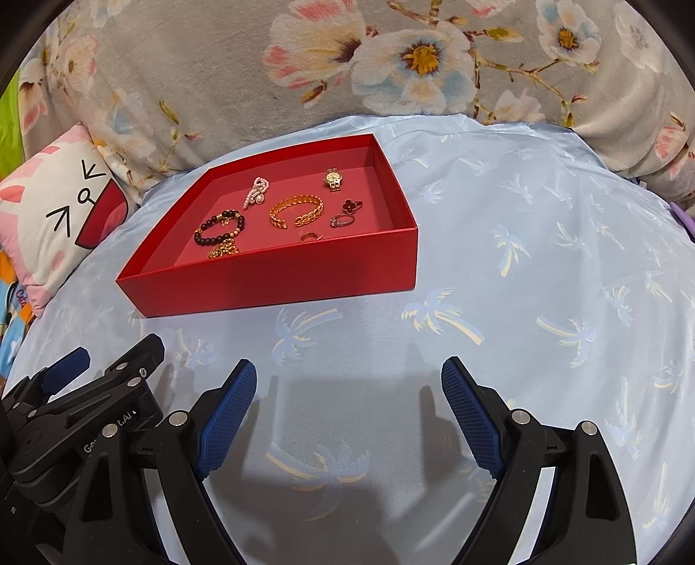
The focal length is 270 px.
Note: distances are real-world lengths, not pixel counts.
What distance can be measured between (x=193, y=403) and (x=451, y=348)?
0.532 ft

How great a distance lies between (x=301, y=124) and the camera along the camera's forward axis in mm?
430

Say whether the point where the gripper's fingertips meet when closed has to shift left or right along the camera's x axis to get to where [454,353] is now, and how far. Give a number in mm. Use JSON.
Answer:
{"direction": "right", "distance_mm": 59}

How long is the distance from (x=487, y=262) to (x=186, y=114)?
0.558 metres

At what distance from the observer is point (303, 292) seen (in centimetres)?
17.9

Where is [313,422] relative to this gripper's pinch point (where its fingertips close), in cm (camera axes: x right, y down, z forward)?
(-1.9, 3.1, -0.3)

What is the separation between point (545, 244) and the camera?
19.5 centimetres

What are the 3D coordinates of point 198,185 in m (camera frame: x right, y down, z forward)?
(-0.204, -0.145, 0.303)

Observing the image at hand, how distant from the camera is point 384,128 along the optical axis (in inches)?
14.07

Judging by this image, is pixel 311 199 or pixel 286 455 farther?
pixel 311 199

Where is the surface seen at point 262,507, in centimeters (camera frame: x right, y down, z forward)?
(-4.2, 10.4, 9.4)

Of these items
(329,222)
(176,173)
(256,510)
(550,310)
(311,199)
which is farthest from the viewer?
(176,173)

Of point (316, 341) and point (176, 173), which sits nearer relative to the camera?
point (316, 341)

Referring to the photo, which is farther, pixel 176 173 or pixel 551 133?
pixel 176 173

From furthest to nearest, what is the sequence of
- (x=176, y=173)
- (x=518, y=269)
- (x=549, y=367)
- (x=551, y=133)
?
(x=176, y=173) → (x=551, y=133) → (x=518, y=269) → (x=549, y=367)

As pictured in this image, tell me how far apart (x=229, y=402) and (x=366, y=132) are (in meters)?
0.408

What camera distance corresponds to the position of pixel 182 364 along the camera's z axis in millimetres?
160

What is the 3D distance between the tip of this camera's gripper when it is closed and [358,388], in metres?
0.018

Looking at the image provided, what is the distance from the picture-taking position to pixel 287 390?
14.2 cm

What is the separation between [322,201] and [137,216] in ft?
1.208

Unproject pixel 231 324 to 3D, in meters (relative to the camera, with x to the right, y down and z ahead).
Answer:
(-0.085, 0.023, 0.182)

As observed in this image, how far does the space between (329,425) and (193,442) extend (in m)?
0.078

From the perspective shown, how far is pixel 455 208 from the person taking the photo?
0.242 metres

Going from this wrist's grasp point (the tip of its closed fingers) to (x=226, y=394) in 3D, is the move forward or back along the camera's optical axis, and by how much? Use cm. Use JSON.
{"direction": "back", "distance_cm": 4.8}

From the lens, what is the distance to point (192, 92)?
32.9 centimetres

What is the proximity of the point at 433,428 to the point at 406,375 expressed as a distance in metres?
0.034

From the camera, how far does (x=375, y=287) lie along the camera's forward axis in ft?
0.587
